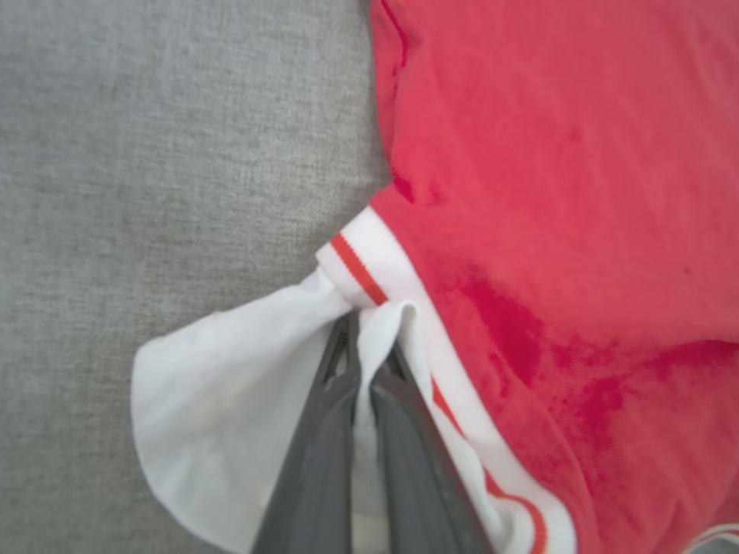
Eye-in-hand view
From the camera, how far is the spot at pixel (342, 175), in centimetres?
10
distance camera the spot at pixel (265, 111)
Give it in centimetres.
10
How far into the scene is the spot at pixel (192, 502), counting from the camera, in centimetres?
8
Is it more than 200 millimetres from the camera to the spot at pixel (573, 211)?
nope
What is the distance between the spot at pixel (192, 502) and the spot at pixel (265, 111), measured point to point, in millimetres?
97
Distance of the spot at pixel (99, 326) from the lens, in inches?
3
